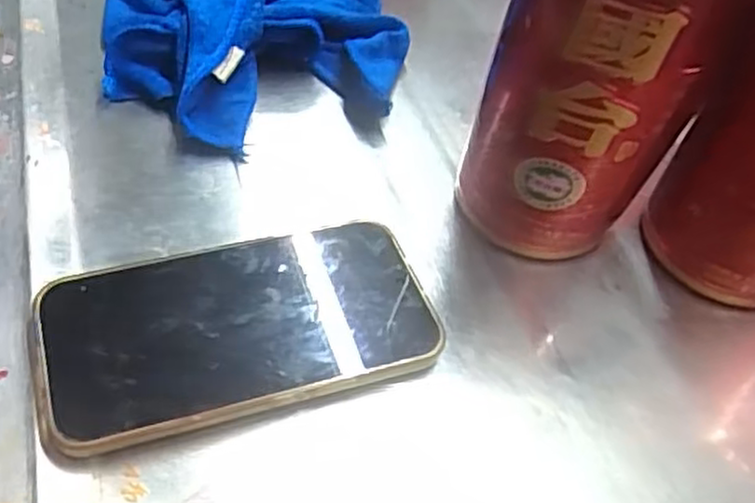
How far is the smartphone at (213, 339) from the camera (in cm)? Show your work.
Edge pixels: (36, 378), (421, 287)
True span across the line of sight ≈ 16.4 cm
Span in the image = sqrt((421 - 36)^2 + (378 - 287)^2) = 396 px
Focal length ≈ 730 px
Distance from the camera = focal length * true span / span in the image = 730 * 16.4 / 396 = 30.2 cm
